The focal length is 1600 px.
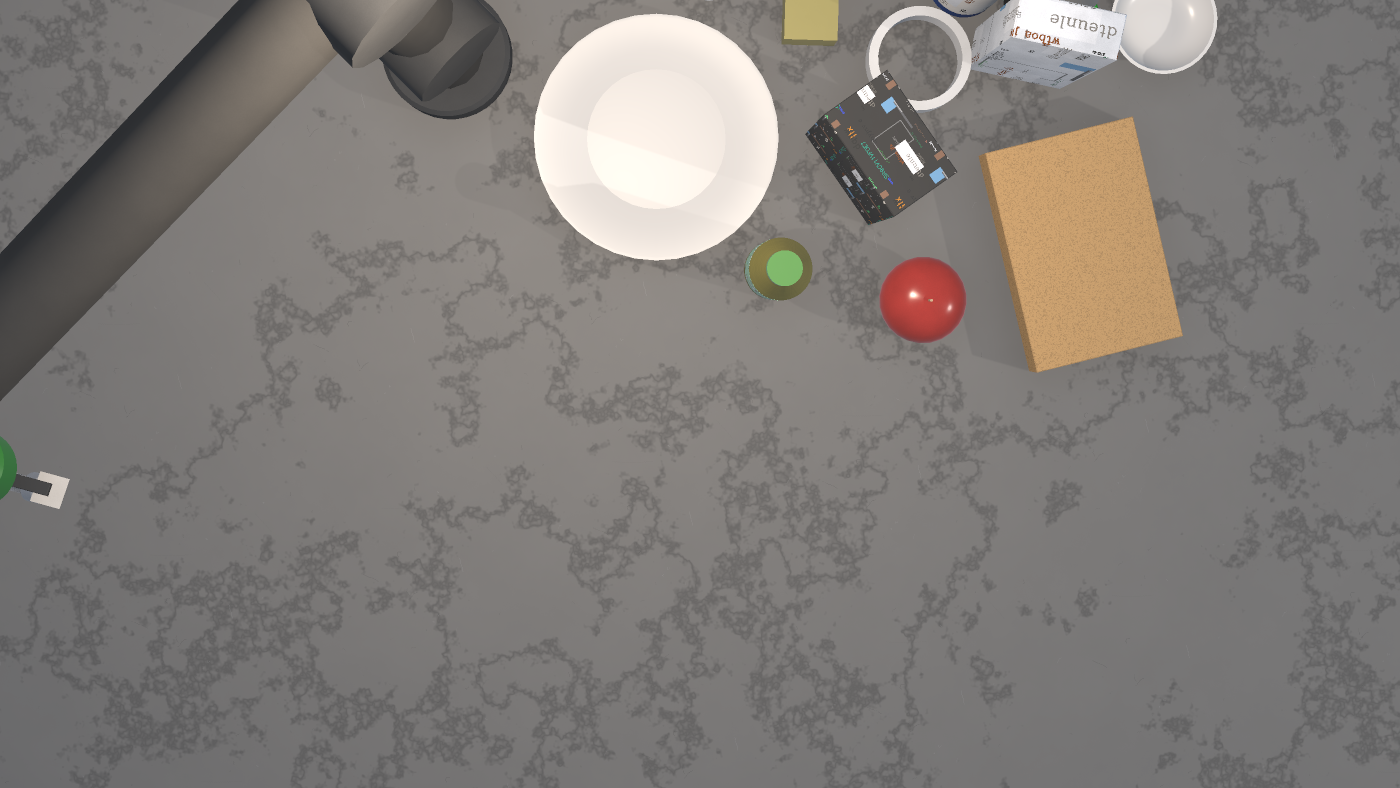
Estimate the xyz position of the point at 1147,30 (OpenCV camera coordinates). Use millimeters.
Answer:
(408, -332, 1460)

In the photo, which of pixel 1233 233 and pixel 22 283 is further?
pixel 1233 233

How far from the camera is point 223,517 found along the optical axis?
1.47m

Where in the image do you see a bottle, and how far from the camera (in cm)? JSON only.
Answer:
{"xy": [778, 269], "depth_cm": 133.9}

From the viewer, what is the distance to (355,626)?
4.849 feet

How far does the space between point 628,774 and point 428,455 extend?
13.81 inches

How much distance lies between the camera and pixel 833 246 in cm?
146.8

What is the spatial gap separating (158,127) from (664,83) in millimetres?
552

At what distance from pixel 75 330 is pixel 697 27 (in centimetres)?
62.7

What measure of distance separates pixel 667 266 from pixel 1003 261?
0.31 metres

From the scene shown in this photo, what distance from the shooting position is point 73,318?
1.07 m

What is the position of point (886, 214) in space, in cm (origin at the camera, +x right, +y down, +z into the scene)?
(15.6, -15.0, 133.6)

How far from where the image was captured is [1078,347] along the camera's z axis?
144.8 centimetres

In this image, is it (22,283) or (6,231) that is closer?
(22,283)

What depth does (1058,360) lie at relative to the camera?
4.752ft

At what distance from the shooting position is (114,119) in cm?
144.3

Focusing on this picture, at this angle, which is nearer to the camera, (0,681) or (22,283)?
(22,283)

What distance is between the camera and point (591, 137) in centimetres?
145.2
